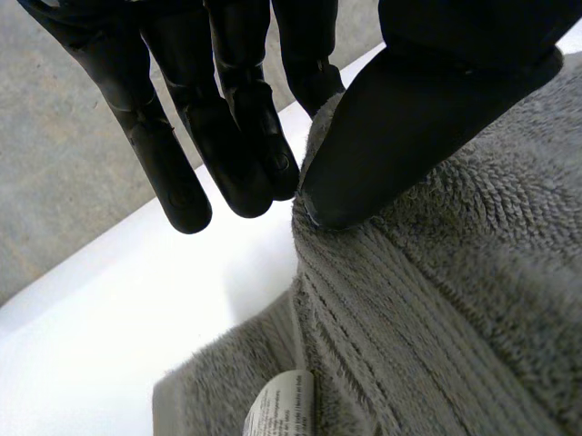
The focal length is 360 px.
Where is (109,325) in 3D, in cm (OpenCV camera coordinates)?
(-16.0, 9.2, 31.2)

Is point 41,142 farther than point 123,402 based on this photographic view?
Yes

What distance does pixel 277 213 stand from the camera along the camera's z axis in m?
0.322

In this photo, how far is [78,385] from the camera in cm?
26.4

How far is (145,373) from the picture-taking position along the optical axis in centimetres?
23.7

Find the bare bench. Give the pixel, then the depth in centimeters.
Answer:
[137,310], 30.9 centimeters

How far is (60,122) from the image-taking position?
18.97 inches

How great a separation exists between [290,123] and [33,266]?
1.443ft

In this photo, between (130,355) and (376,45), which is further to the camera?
(376,45)

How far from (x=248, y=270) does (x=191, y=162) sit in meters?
0.334

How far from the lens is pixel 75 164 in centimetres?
50.5

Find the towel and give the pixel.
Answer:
[436,318]

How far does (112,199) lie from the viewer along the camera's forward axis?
1.767 ft

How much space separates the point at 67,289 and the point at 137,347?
0.238 meters

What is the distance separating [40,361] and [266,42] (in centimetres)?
49.6

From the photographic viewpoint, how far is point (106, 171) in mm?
523

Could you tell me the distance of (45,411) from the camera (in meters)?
0.260

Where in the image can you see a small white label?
(277, 410)

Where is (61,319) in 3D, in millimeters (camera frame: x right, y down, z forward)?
(-245, 105, 376)
